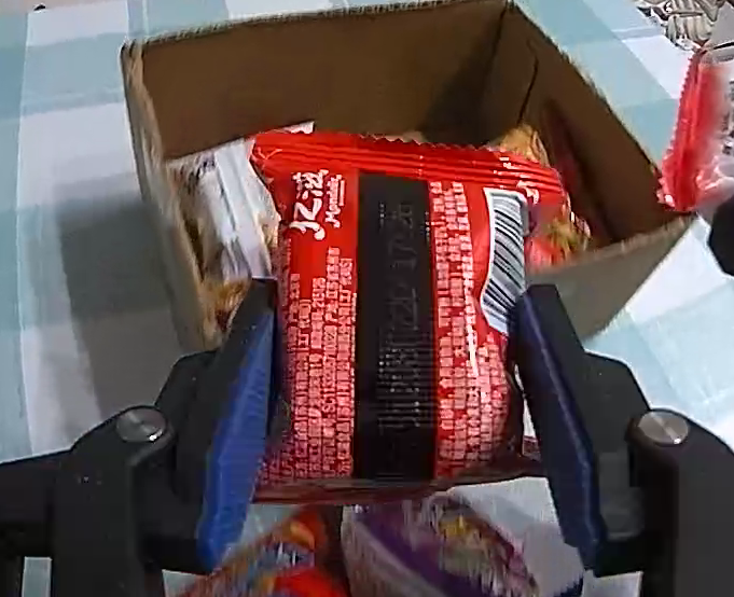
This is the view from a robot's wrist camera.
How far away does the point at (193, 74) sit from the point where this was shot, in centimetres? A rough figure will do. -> The camera is 28 centimetres from the point at (193, 74).
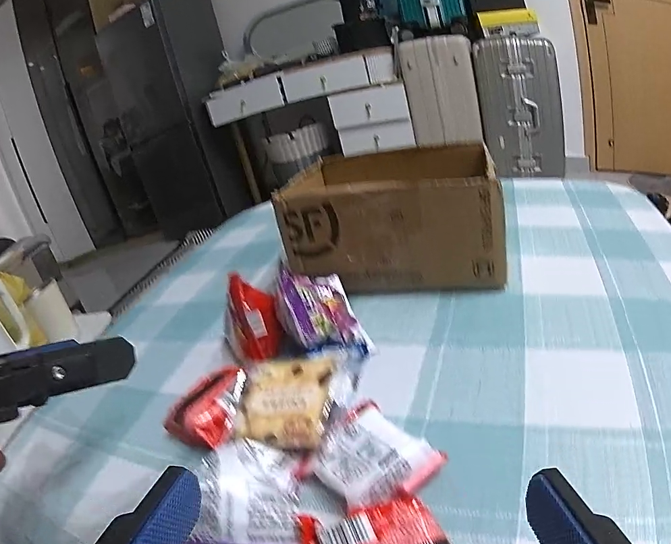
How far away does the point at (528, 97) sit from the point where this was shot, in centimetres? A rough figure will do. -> The camera is 148 centimetres from the point at (528, 97).
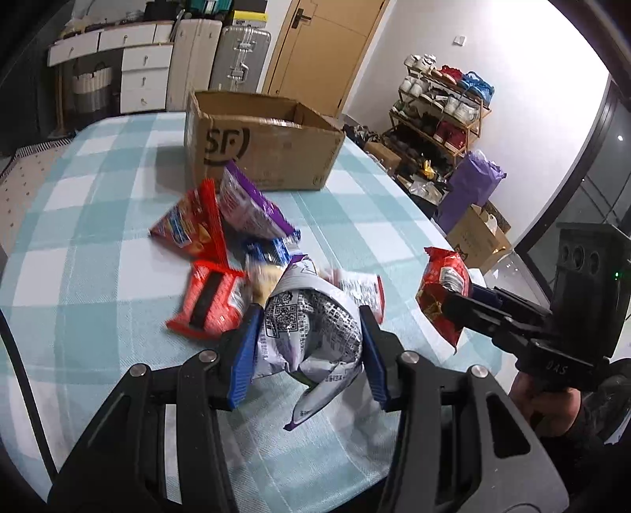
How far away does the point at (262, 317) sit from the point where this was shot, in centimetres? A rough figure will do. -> The camera is 11 centimetres from the point at (262, 317).
